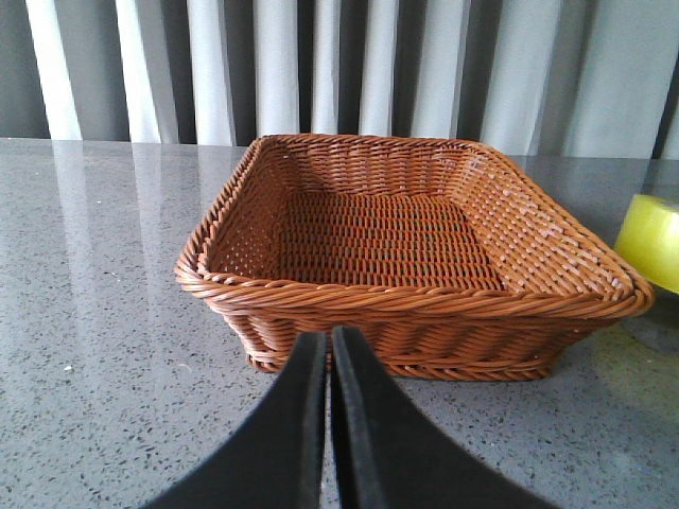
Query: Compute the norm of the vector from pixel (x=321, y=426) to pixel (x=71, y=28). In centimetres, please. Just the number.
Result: 78.1
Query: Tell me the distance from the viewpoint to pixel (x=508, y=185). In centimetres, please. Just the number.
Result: 44.5
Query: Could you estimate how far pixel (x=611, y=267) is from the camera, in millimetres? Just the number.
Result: 285
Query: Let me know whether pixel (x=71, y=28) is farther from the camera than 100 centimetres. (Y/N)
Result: N
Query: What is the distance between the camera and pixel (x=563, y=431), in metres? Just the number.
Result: 0.263
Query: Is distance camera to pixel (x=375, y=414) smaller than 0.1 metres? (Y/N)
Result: Y
